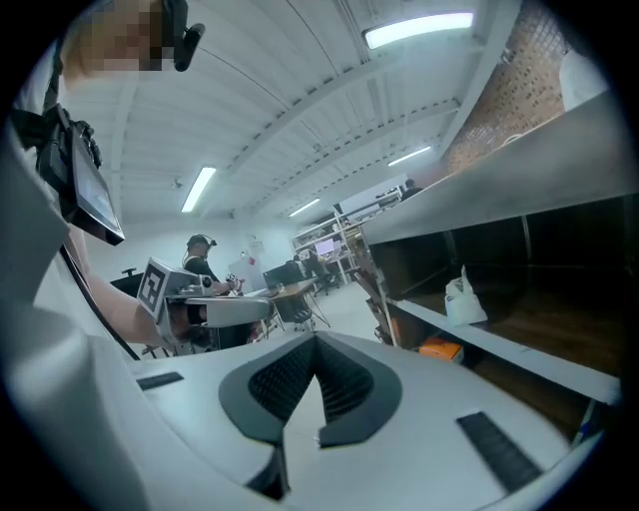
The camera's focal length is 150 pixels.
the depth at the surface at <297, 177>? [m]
3.18 m
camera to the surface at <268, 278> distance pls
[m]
2.65 m
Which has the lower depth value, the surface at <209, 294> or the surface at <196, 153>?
The surface at <209, 294>
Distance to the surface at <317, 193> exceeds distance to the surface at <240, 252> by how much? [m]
0.89 m
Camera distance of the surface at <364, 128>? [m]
2.17 m
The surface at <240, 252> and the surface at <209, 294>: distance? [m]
3.65 m
